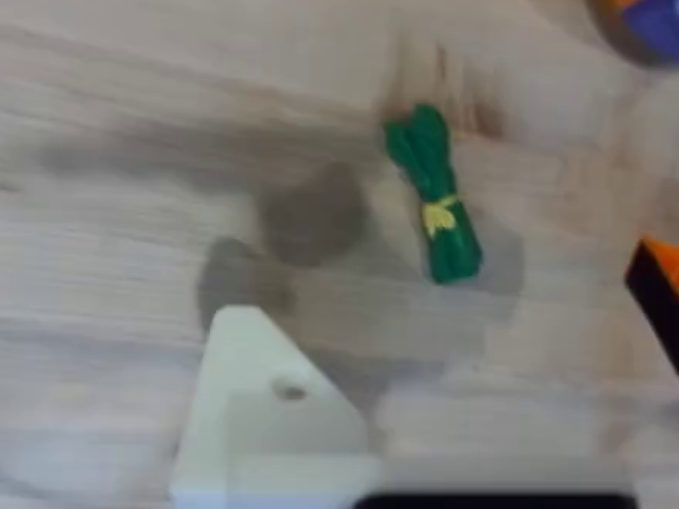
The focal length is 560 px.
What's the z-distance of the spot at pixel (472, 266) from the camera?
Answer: It's about 311 millimetres away.
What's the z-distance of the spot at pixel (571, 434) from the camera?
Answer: It's about 349 millimetres away.
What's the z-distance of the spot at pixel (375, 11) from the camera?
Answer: It's about 327 millimetres away.
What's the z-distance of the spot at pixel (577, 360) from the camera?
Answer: It's about 349 millimetres away.
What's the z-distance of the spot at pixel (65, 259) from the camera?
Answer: It's about 288 millimetres away.
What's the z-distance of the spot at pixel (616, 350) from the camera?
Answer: It's about 355 millimetres away.
